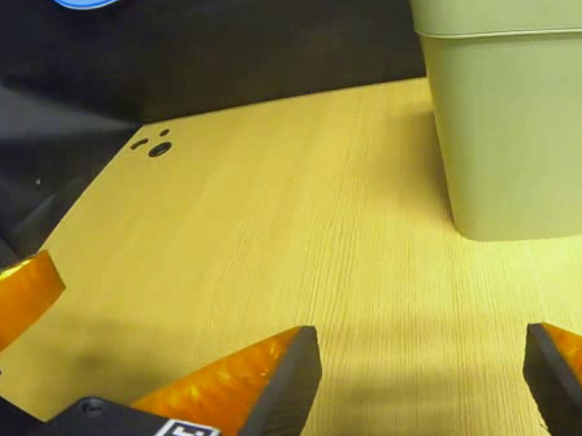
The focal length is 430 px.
- Quick sanity check: pixel <365, 293> more than 9 inches out from the camera? Return a boolean.
- True
- Please compute the straight-line distance between pixel <101, 35> and pixel <402, 361>.
- Approx. 31.4 inches
- distance from camera to pixel <130, 279>?
- Approx. 21.9 inches
- Is the camera closer to pixel <101, 35> than to pixel <343, 383>? Return a boolean.
- False
- Which is closer: pixel <435, 312>, pixel <127, 286>?
- Pixel <435, 312>
